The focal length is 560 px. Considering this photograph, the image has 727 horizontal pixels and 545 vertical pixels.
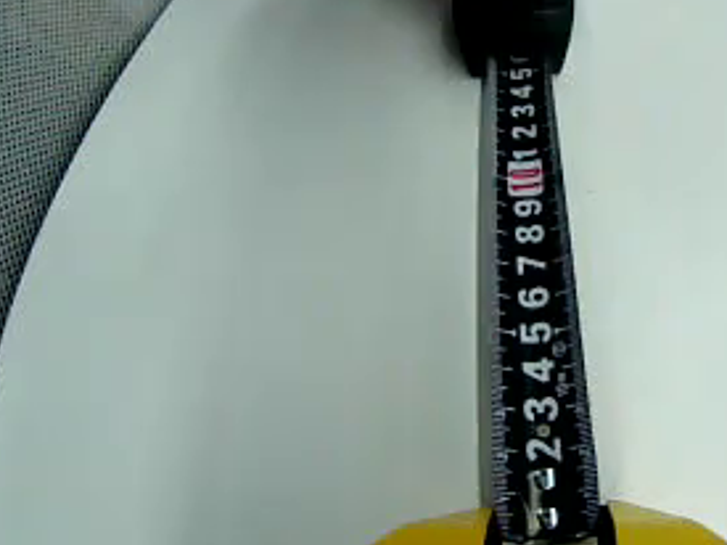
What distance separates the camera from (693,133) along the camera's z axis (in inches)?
6.45

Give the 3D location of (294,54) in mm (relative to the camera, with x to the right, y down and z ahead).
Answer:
(-36, -97, 243)

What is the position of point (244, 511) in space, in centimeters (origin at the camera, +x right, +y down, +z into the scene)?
(-3.7, 6.6, 14.7)

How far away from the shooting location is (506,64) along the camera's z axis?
18.2 cm

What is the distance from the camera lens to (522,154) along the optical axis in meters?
0.161

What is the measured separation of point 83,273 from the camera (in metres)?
0.212

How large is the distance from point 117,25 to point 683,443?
36.1cm

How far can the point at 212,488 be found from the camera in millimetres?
153

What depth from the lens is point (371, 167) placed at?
7.60 inches

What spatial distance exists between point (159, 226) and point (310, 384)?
9.5cm

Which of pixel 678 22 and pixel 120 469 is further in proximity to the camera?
pixel 678 22

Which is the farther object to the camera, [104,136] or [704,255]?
[104,136]

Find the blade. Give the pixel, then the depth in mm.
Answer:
(540, 263), 142 mm

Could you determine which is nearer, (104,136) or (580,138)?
(580,138)

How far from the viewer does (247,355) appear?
17.0 centimetres

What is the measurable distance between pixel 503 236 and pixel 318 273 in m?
0.060

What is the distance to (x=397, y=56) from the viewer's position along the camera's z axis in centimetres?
22.1

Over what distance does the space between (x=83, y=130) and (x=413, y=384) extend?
10.03 inches
